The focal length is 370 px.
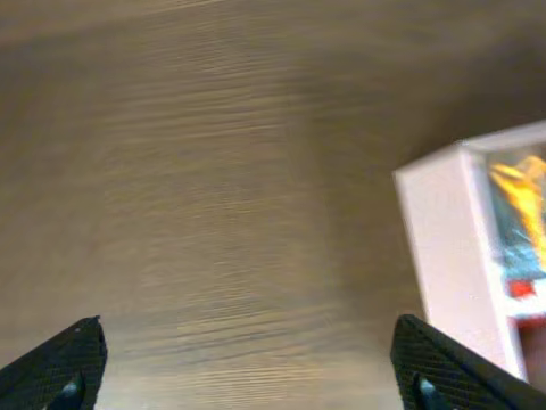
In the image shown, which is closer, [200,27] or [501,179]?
[501,179]

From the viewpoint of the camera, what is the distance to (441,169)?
20.1 centimetres

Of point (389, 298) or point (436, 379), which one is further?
point (389, 298)

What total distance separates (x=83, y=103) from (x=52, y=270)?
0.446ft

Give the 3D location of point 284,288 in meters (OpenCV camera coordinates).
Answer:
(0.008, 0.062, 0.274)

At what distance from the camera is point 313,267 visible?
27.3cm

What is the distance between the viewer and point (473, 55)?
0.900 ft

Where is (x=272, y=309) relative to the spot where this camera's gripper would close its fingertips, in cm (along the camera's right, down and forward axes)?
(0.6, 4.3, 17.8)

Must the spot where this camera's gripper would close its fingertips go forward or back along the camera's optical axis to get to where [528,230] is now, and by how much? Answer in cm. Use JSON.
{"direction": "forward", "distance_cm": 9.8}

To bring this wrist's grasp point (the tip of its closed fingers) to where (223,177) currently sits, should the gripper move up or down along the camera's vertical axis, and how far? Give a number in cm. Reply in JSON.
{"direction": "up", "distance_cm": 5.5}

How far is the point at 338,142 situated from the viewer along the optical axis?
0.276 m

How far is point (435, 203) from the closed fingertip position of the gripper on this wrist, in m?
0.164

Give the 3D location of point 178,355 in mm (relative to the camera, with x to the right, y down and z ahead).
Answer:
(-72, 114, 275)

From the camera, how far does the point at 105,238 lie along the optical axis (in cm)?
28.1

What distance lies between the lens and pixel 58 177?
285 mm

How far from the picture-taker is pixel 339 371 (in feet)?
0.883

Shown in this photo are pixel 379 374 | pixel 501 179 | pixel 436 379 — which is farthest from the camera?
pixel 379 374

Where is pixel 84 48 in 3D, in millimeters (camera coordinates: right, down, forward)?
(-153, -127, 289)

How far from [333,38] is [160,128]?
0.148 metres

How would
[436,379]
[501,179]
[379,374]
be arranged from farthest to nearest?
[379,374], [501,179], [436,379]

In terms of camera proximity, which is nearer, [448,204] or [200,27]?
[448,204]

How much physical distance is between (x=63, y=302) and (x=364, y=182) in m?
0.250

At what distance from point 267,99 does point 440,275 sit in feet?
0.558

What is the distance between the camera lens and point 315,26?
0.922ft

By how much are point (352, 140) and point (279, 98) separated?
6.3cm

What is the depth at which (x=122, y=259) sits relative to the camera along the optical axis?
28.0cm

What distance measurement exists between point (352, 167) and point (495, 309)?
0.434 feet
